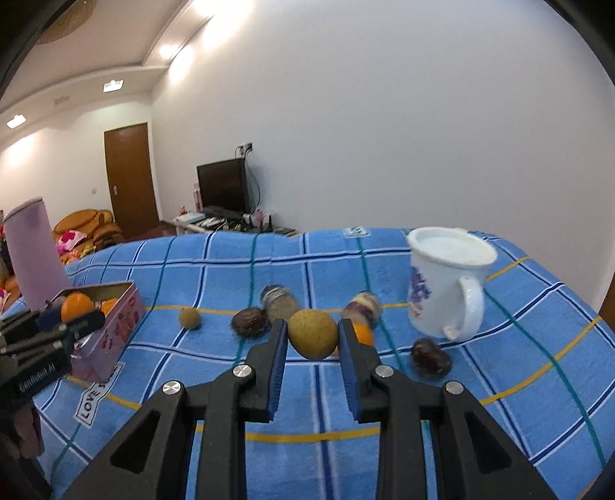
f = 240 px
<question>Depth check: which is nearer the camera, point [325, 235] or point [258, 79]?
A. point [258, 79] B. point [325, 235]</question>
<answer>B</answer>
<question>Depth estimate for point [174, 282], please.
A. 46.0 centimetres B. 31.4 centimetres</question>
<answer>B</answer>
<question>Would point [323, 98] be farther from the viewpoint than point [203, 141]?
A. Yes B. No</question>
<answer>B</answer>
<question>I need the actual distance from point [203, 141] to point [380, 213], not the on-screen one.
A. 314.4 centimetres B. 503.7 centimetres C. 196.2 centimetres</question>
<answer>C</answer>
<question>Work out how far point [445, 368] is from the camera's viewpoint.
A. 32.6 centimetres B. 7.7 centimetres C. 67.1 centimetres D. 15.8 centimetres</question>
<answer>D</answer>
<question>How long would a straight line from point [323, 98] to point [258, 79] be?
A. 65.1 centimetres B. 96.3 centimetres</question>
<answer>A</answer>
